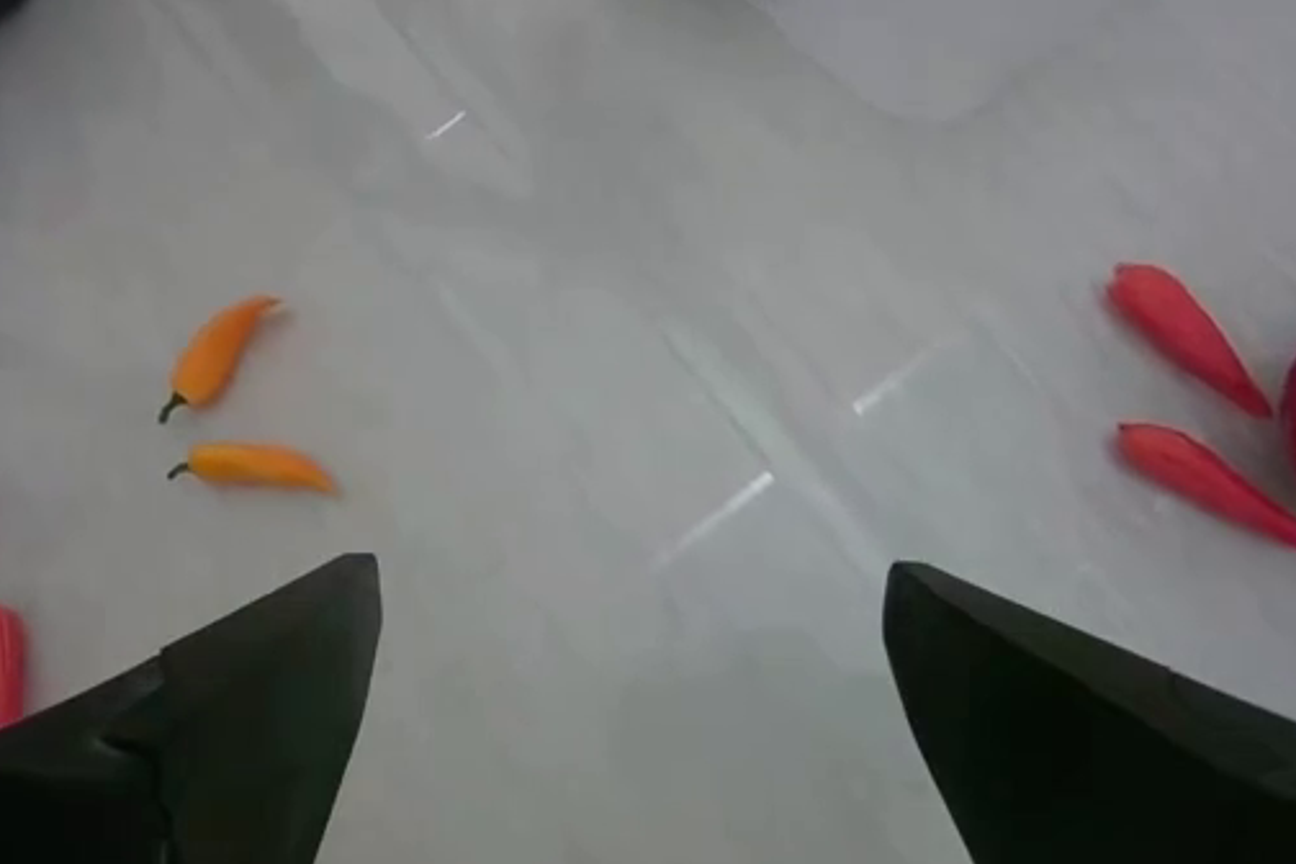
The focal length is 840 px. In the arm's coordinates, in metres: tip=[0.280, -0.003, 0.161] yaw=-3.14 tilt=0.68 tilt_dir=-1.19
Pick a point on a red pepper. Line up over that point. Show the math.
Red pepper: pixel (1161, 451)
Where the gripper would land: (751, 637)
Error right in the picture ≈ 0.121 m
Error up in the picture ≈ 0.052 m
Picture right, in the arm's axes = (cos(yaw), sin(yaw)) = (cos(-3.14), sin(-3.14)) = (-1.000, -0.002)
Picture up, in the arm's axes = (-sin(yaw), cos(yaw)) = (0.002, -1.000)
Move = error right × picture right + error up × picture up = 0.121 × (-1.000, -0.002) + 0.052 × (0.002, -1.000) = (-0.121, -0.052) m
Target = tip + move = (0.280, -0.003) + (-0.121, -0.052) = (0.159, -0.055) m
Distance to move = √((-0.121)² + (-0.052)²) = 0.132 m
Lined up already (within 0.02 m)? 0.132 ≥ 0.02, so no
